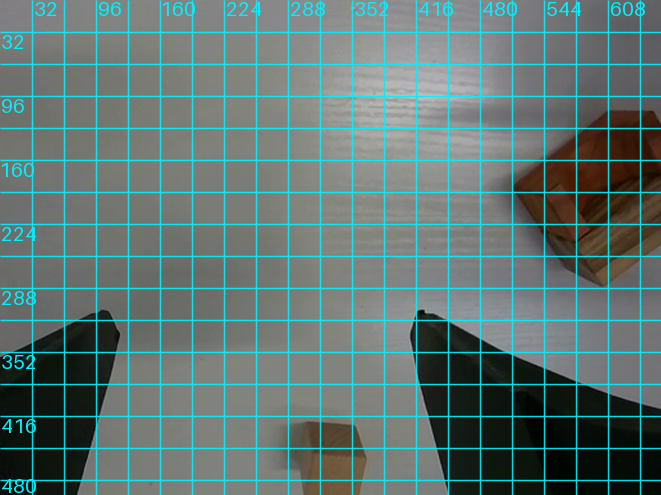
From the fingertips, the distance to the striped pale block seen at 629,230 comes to nineteen centimetres.
